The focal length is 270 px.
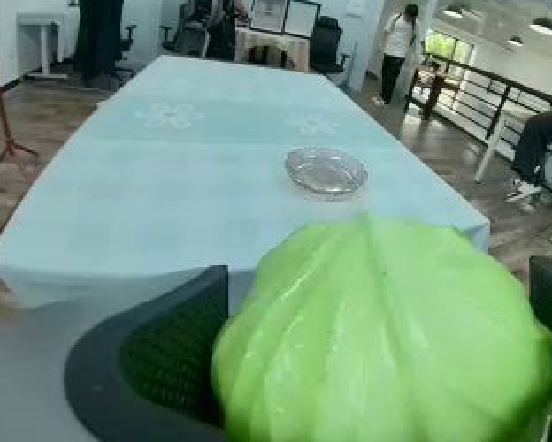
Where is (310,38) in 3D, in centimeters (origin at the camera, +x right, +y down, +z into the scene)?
(28.1, -215.1, 271.7)

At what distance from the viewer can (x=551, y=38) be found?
182.2cm

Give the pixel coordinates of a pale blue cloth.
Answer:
[190, 168]

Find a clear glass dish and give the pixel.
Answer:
[328,168]

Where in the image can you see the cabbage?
[386, 375]

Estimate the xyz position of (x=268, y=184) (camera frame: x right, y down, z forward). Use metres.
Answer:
(-0.015, -0.064, 0.494)

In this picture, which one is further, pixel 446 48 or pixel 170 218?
pixel 446 48

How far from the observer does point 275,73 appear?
1.121m

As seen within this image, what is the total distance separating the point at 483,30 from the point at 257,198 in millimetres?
5201

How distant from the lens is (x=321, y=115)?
78.3cm

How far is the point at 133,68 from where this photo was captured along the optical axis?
3263mm

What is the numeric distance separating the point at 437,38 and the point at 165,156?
195.87 inches

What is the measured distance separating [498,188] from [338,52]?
3156mm

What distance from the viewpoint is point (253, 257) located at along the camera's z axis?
1.224ft

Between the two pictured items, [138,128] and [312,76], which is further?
[312,76]

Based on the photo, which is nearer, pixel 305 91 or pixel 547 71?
pixel 305 91

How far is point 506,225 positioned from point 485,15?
4052 millimetres

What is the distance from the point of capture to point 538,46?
206.5cm

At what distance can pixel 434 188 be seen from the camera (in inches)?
20.45

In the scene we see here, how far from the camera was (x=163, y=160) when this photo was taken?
1.700 feet
